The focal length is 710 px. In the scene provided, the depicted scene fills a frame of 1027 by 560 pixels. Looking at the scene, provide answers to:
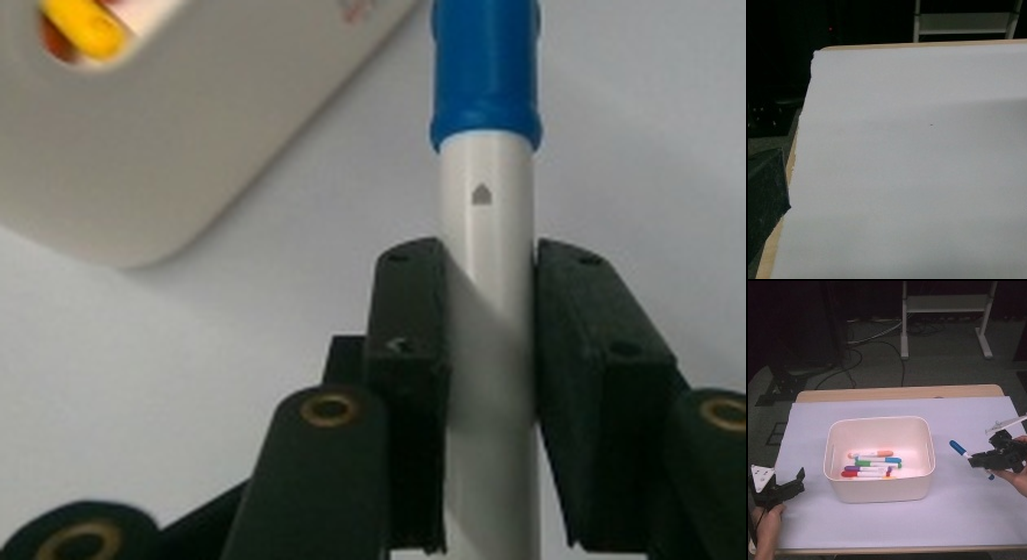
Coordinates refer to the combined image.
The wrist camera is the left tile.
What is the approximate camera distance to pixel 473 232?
3.80 inches

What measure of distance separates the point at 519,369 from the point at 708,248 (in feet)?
0.45

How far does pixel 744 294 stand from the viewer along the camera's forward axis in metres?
0.20

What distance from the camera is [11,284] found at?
0.825ft

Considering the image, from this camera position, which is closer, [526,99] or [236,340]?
[526,99]

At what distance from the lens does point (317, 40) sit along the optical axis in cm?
20.8

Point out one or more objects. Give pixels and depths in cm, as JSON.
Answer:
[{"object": "blue-capped marker", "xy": [487, 181], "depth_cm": 9.8}]

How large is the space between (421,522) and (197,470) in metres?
0.15

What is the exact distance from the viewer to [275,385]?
21.9 centimetres

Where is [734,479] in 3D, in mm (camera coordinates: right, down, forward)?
(31, 17, 60)

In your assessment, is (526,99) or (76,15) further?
(76,15)

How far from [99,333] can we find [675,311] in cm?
18.1

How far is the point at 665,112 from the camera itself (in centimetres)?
21.7

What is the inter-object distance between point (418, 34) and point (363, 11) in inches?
1.42

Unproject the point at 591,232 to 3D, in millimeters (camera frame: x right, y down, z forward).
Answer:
(66, -14, 211)

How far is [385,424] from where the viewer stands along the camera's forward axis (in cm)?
7.0

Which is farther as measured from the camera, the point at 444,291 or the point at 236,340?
the point at 236,340

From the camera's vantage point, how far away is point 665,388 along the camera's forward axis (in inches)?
2.83
